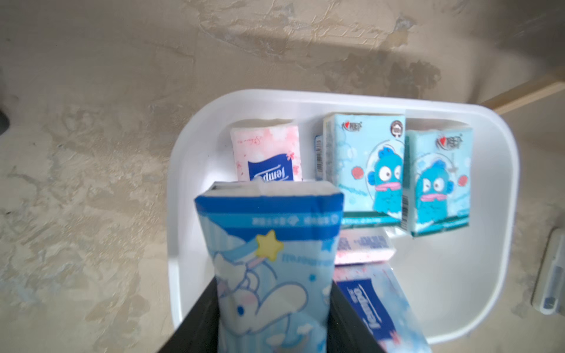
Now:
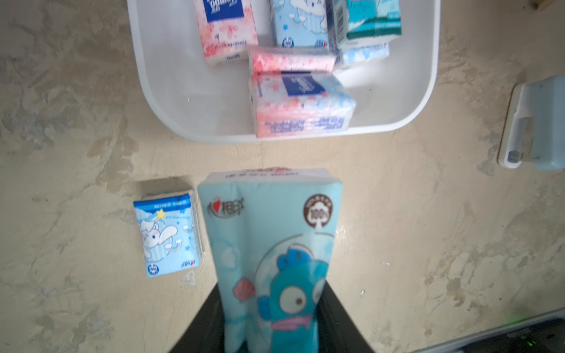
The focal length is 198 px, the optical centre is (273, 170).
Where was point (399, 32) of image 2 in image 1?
[466, 226]
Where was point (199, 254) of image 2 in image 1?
out of view
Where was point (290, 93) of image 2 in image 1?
hidden
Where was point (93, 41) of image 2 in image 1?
[109, 191]
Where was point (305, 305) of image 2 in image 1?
moved
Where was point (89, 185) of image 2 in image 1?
[84, 352]
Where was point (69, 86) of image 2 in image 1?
[73, 242]
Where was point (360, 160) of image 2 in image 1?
hidden
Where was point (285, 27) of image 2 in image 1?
hidden
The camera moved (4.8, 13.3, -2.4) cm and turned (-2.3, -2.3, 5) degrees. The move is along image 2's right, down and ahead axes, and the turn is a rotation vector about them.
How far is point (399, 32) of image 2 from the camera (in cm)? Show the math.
Match in image 1: (466, 226)
Lens distortion: small, but non-square pixels can throw off triangulation
Depth by eye: about 17.3 cm
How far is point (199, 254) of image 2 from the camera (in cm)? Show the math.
Match in image 1: out of view, so can't triangulate
Depth by eye: about 20.8 cm
